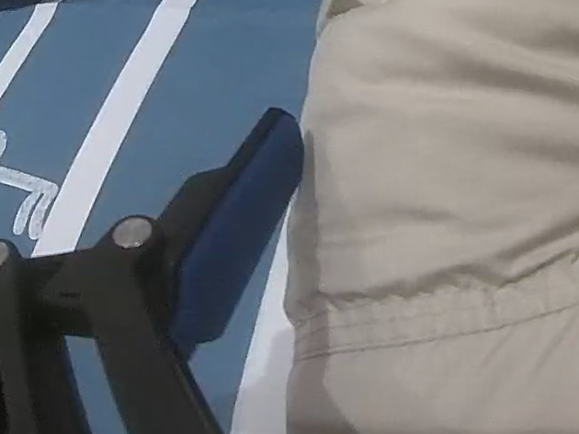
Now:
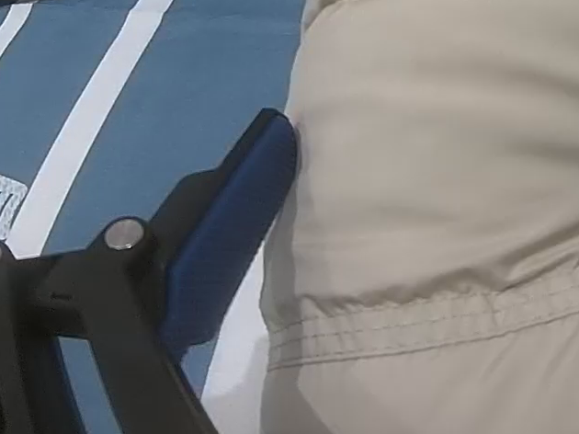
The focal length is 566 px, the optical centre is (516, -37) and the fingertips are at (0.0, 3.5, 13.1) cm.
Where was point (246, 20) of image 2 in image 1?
[272, 13]
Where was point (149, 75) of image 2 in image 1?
[177, 71]
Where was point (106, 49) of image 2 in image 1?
[133, 45]
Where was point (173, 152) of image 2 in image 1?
[201, 146]
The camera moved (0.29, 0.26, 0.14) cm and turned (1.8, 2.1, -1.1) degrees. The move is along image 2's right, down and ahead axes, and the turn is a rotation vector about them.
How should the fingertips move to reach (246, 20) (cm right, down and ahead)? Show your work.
Match in image 1: (272, 13)
Lens distortion: too large to triangulate
Depth by eye ≈ 26.9 cm
Right of the camera ≈ -14.0 cm
Down from the camera ≈ 3.0 cm
Offset = (right, down, depth) − fingertips = (-14.0, 3.0, 26.9) − (0.0, 3.5, 13.1) = (-14.0, -0.5, 13.8) cm
Would closing now pinch that exact spot? no
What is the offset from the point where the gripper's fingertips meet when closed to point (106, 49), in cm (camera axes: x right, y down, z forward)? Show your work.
Match in image 1: (133, 45)
Lens distortion: too large to triangulate
Depth by eye ≈ 25.4 cm
Right of the camera ≈ -23.1 cm
Down from the camera ≈ 4.8 cm
Offset = (right, down, depth) − fingertips = (-23.1, 4.8, 25.4) − (0.0, 3.5, 13.1) = (-23.1, 1.3, 12.3) cm
Would closing now pinch that exact spot? no
